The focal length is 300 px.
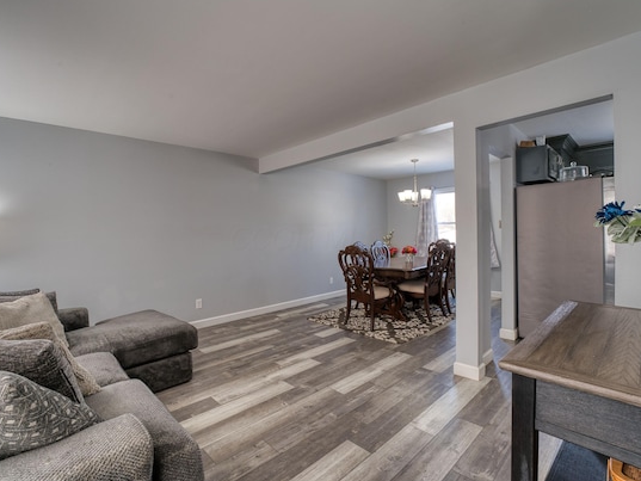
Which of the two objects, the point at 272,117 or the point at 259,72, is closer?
the point at 259,72

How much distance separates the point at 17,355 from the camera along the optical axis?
94 cm

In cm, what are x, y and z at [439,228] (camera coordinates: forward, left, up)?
(649, -247, 25)

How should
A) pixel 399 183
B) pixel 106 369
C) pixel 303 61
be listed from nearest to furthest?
pixel 106 369
pixel 303 61
pixel 399 183

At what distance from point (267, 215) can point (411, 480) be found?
12.8 feet

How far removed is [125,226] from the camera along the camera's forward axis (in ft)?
11.4

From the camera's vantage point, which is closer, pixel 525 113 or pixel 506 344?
pixel 525 113

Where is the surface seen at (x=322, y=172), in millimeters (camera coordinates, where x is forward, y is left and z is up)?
(5724, -26, 1283)

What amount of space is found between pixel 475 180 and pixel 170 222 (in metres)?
3.44

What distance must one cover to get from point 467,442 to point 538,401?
3.81 feet

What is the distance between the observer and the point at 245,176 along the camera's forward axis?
454 centimetres

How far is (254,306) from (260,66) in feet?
11.4

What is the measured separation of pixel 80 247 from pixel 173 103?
1906 millimetres

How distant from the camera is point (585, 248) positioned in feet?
10.3

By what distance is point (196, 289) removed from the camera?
159 inches

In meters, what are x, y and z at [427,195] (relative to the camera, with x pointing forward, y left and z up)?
(5.45, -1.87, 0.80)

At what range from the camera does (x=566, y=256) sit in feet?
10.6

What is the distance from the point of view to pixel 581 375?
88cm

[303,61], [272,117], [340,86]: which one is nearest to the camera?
[303,61]

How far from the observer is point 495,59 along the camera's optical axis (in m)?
2.13

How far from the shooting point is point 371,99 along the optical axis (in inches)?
106

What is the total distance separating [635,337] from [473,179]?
167cm
